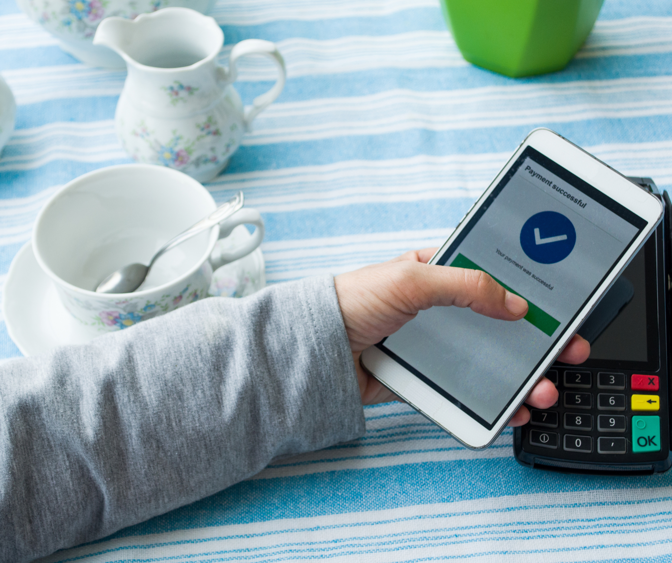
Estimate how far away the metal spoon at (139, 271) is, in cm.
38.8
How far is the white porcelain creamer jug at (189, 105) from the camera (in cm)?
42.7
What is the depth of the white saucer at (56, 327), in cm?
38.7
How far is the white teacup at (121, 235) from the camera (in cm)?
39.0
